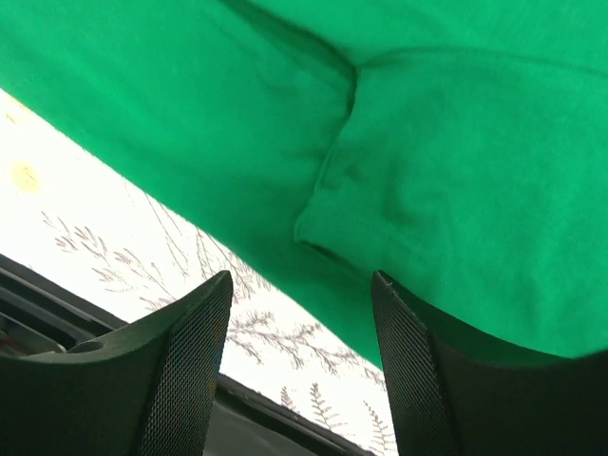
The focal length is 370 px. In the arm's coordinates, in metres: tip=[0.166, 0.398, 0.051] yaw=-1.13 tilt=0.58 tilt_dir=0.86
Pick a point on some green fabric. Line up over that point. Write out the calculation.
Green fabric: at (421, 142)
Spot straight below the gripper: (319, 248)
Gap right in the image ≈ 0.041 m
Gap up in the image ≈ 0.052 m
Image right, in the arm's axes = (cos(yaw), sin(yaw)) = (cos(-1.13), sin(-1.13)) = (0.427, -0.904)
Image up, in the arm's axes = (-sin(yaw), cos(yaw)) = (0.904, 0.427)
Move = gap right * image right + gap up * image up = 0.041 * (0.427, -0.904) + 0.052 * (0.904, 0.427) = (0.065, -0.015) m
Goal = tip + move = (0.166, 0.398) + (0.065, -0.015) = (0.231, 0.383) m
Length of the move = sqrt(0.065^2 + (-0.015)^2) = 0.067 m
Already lined up (within 0.02 m)? 0.067 >= 0.02, so no
